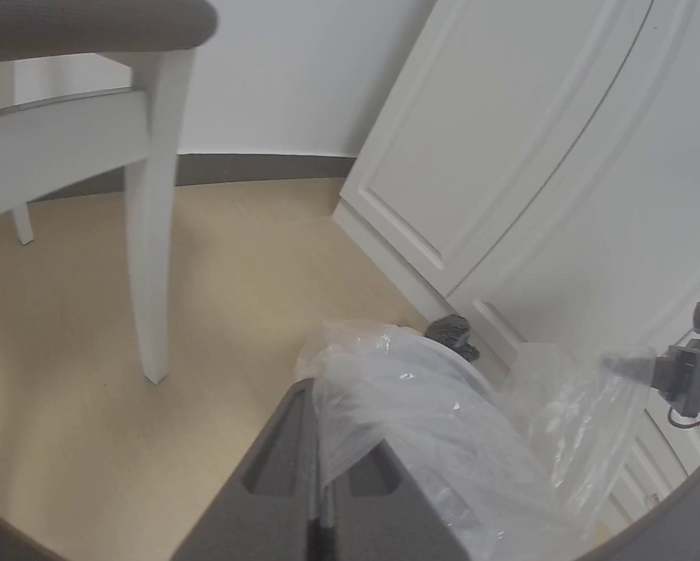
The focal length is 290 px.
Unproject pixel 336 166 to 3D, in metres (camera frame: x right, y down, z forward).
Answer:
(-0.046, -0.423, 1.012)

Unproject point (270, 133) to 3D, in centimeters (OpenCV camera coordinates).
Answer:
(-21.6, -40.2, 70.1)

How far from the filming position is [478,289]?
1.999ft

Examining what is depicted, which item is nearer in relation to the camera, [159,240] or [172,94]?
[172,94]

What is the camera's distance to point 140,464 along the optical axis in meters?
0.274

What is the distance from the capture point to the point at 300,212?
0.803 meters

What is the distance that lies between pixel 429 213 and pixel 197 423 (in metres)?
0.599

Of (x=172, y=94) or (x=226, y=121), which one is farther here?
(x=226, y=121)

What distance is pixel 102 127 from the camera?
0.298 feet

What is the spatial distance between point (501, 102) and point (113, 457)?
0.838 metres

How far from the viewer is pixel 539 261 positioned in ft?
1.679

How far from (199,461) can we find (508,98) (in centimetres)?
77.7

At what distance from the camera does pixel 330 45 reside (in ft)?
1.924

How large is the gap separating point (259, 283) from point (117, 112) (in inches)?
19.02

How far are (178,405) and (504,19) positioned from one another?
87.0cm

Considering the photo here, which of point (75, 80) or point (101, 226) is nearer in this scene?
point (75, 80)

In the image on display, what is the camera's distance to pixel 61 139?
72mm

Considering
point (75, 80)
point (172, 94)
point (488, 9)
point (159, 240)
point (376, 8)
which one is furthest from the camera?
point (376, 8)

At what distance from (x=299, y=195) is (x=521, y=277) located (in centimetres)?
65.5

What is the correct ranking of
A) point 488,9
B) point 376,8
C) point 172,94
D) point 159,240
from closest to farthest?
point 172,94, point 159,240, point 488,9, point 376,8

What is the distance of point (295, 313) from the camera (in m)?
0.559

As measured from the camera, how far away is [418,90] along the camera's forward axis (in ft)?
1.810

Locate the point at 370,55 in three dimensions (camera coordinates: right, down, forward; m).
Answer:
(0.077, -0.661, 0.696)
